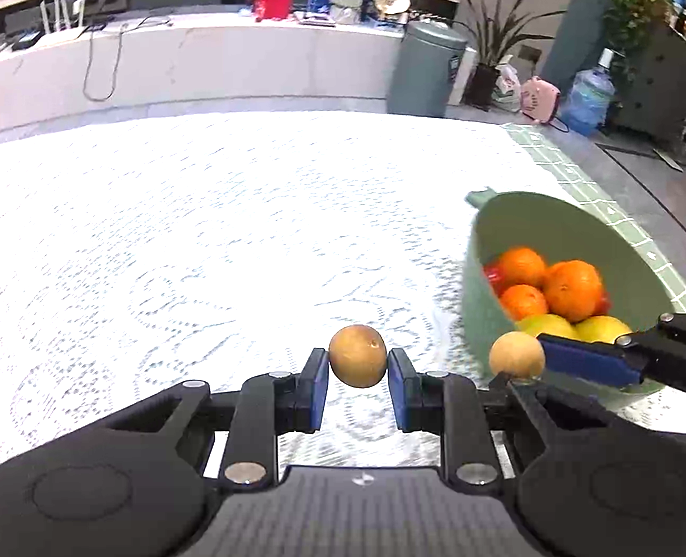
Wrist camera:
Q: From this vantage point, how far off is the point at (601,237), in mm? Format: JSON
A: {"value_mm": 305}
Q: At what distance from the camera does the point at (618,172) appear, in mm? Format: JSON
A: {"value_mm": 1716}
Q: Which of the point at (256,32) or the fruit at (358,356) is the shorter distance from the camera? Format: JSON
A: {"value": "fruit at (358,356)"}
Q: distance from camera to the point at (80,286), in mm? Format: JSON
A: {"value_mm": 262}
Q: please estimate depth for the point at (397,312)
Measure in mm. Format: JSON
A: {"value_mm": 301}
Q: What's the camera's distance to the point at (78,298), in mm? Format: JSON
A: {"value_mm": 255}
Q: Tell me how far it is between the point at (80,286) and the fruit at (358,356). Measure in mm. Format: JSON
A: {"value_mm": 242}
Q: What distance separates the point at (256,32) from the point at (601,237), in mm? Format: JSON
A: {"value_mm": 1390}
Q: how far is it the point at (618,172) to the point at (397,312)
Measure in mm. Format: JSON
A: {"value_mm": 2116}
